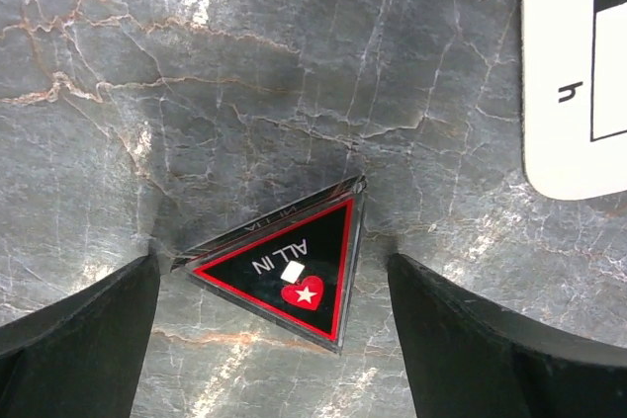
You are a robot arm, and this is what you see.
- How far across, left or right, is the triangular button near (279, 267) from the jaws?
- Right by 0.2 centimetres.
